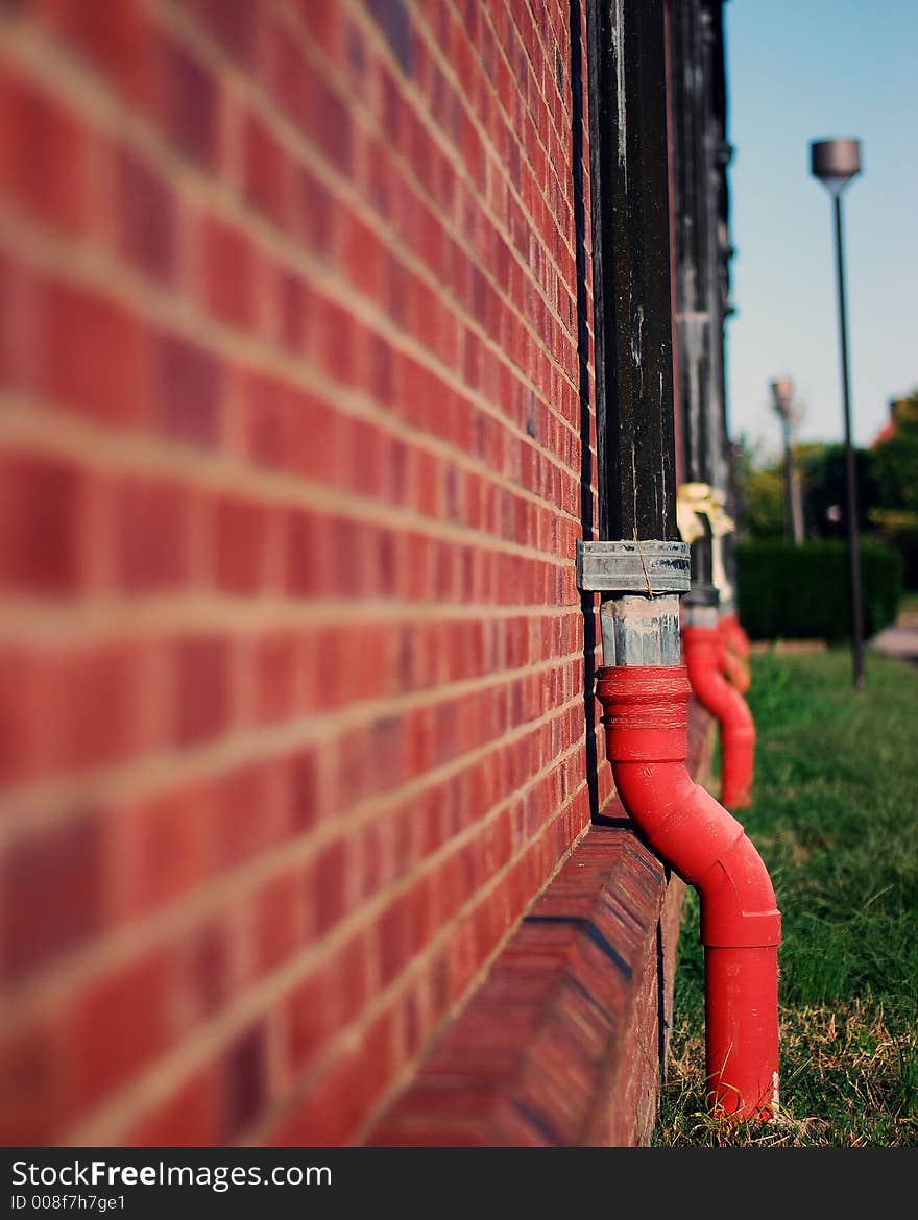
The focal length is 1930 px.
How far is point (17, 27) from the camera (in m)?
1.491
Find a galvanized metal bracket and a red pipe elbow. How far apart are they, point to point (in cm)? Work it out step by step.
Galvanized metal bracket: at (632, 567), depth: about 284.5 cm
Red pipe elbow: at (710, 874), depth: about 285.6 cm
Gap in the image plane: about 46.7 cm
Depth gap = 285.6 - 284.5 = 1.1 cm
Distance = sqrt(gap in the image plane^2 + depth gap^2) = sqrt(46.7^2 + 1.1^2) = 46.7 cm
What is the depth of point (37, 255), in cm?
150.0
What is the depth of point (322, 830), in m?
1.795
